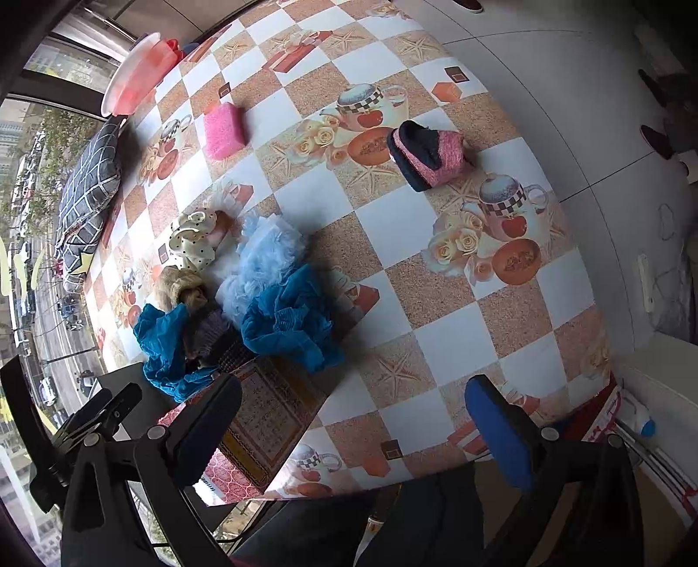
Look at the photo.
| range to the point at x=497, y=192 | 21.1 centimetres |
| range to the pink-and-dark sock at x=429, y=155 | 17.4 centimetres |
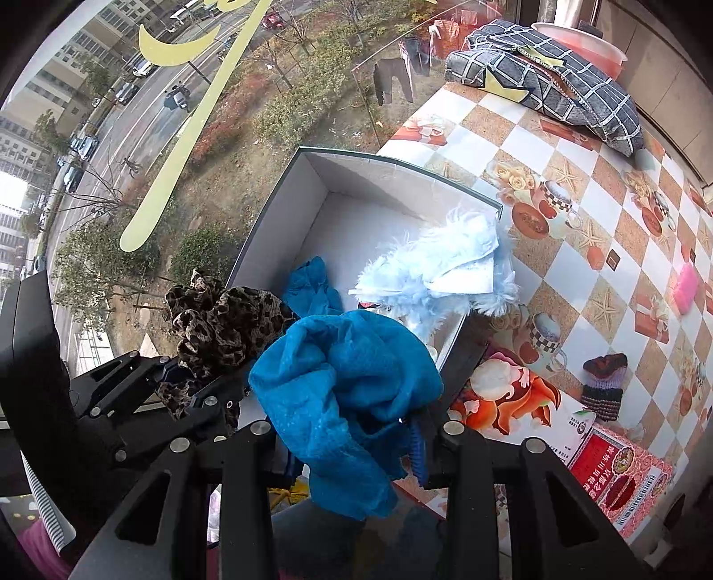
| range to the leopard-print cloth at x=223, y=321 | 14.8 centimetres |
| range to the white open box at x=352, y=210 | 32.1 centimetres |
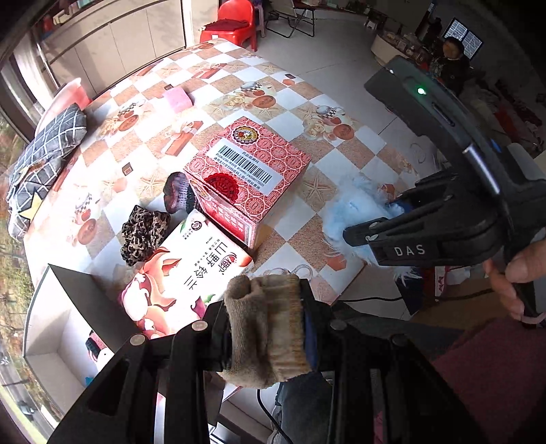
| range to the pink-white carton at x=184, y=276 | 20.6 centimetres |
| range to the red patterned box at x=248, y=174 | 15.3 centimetres |
